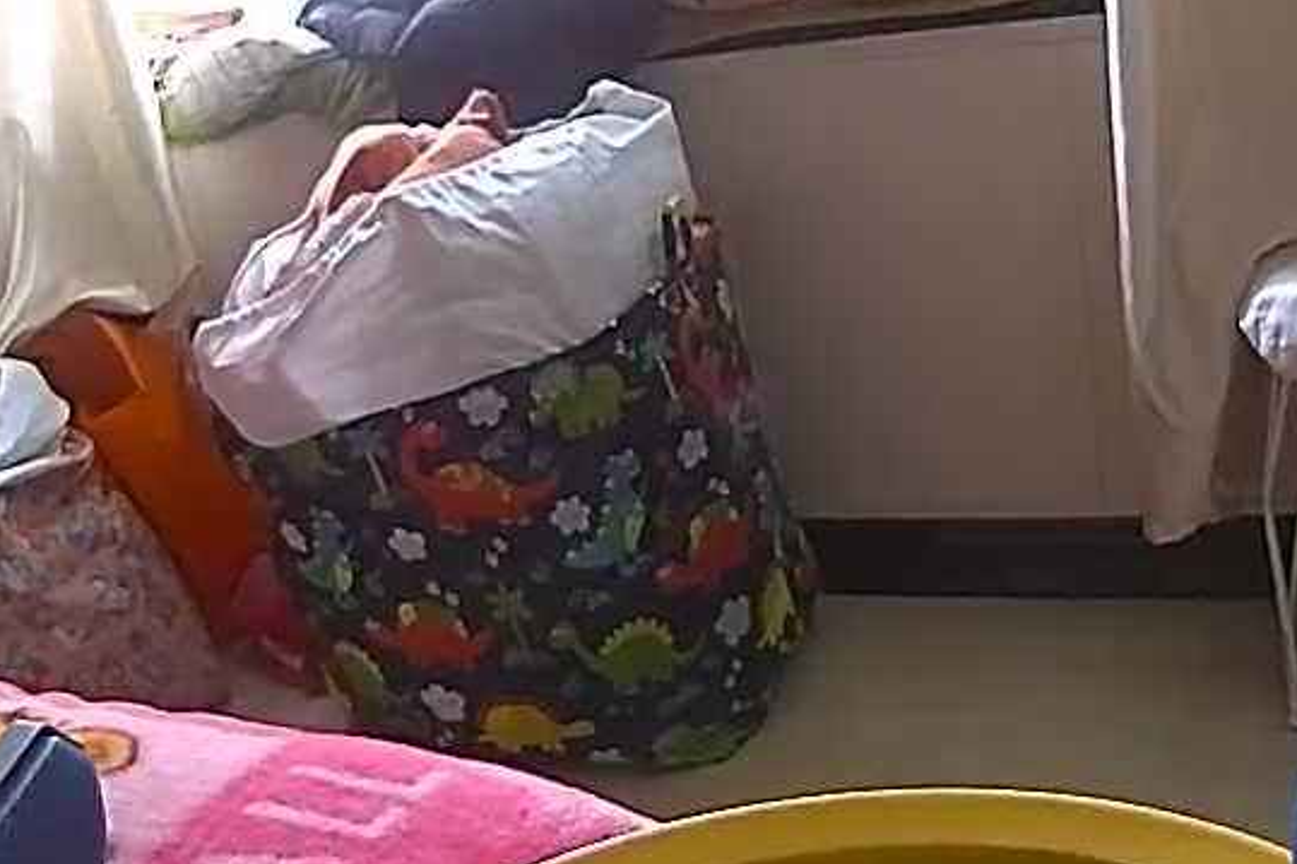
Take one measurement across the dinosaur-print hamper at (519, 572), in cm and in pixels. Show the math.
Physical size ~ 51.0 cm
Edge pixels: (327, 669), (769, 448)
Size in pixels = sqrt((769 - 327)**2 + (669 - 448)**2) = 494 px
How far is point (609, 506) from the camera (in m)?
1.338
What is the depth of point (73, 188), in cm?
186.7
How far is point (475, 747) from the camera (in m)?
1.442
